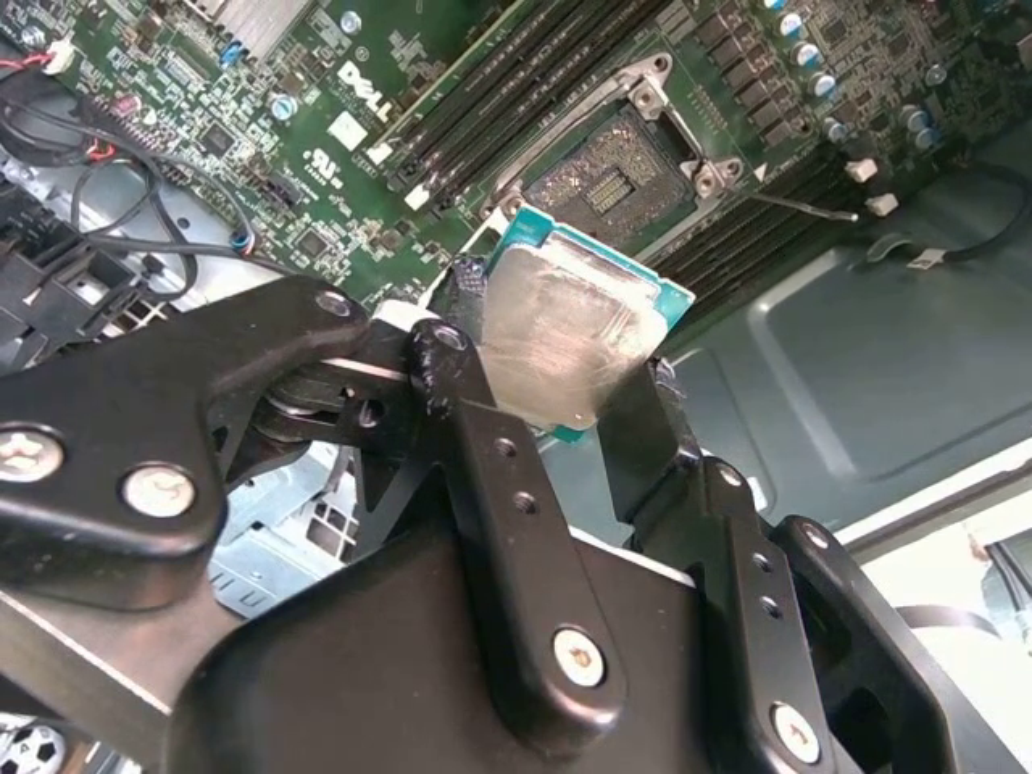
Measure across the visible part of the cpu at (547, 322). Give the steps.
Real size ≈ 3.9 cm
Endpoints: (485, 287), (631, 369)
Apparent size = √((631 - 485)² + (369 - 287)²) = 167 px
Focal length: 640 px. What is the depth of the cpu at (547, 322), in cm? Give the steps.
Distance from the camera = focal length × real size / apparent size = 640 × 3.9 / 167 = 14.9 cm
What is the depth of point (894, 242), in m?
0.273
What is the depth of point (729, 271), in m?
0.306
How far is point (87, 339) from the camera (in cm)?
25.0
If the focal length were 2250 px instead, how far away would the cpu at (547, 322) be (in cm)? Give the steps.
Distance from the camera = focal length × real size / apparent size = 2250 × 3.9 / 167 = 52.5 cm
